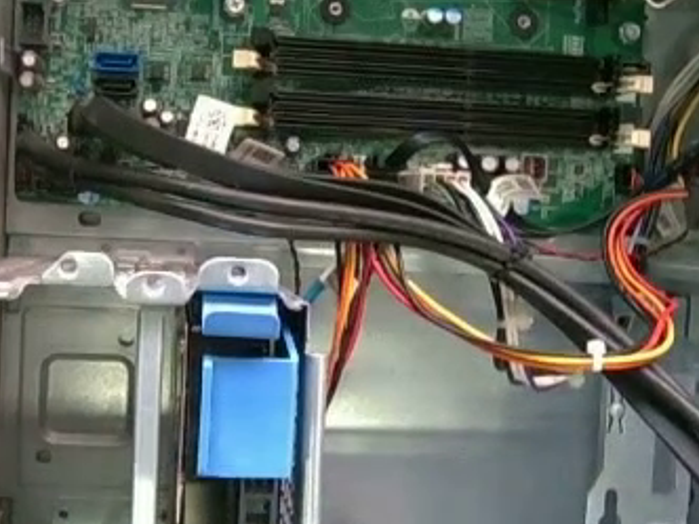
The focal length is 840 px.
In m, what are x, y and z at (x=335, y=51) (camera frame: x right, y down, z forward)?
(-0.006, -0.080, 0.315)

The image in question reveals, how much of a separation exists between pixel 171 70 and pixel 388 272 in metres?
0.116

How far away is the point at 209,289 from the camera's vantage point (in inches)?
6.98

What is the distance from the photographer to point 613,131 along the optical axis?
0.333 meters

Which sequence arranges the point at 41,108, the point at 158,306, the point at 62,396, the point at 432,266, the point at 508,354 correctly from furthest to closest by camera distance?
the point at 432,266 > the point at 62,396 > the point at 41,108 > the point at 508,354 > the point at 158,306

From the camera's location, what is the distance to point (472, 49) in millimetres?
330

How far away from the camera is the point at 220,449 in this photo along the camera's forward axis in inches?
7.05

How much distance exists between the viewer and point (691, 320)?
0.315 metres

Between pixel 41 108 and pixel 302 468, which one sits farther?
pixel 41 108

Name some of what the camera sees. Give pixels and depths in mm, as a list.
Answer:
- disk (247, 407): 180 mm

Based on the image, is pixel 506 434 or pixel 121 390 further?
pixel 506 434

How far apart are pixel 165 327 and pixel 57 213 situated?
0.147 meters

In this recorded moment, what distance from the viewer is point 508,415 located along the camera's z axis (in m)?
0.364

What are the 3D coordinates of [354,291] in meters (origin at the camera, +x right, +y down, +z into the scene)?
(0.001, 0.009, 0.270)

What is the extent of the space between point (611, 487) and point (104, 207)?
21.0 centimetres

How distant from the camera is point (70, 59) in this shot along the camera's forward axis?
30.0 centimetres

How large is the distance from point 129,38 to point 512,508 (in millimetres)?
248

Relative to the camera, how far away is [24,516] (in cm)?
31.8
